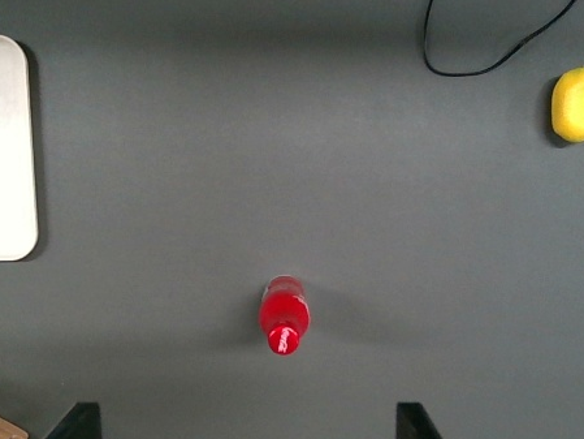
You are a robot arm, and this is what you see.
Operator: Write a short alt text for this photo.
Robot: Gripper camera view of a grey surface with a few scattered objects, including a small red bottle.
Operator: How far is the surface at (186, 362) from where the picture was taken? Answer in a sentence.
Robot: It's roughly 0.62 m from the lens.
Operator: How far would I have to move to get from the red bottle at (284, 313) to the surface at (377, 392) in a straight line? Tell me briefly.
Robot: Just about 0.24 m.
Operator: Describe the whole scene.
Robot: A red bottle-shaped object with a shiny red cap sits on a plain grey surface, with soft shadows on either side of it. A white flat object with rounded corners is cut off at the left edge, while a black cable and a yellow object are at the upper right. Two dark gripper tips show along the bottom edge, and a bit of something brown is in the bottom left corner.
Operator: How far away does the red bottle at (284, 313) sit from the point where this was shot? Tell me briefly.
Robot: 0.47 m or so.
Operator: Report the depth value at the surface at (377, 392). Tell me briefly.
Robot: Around 0.63 m.
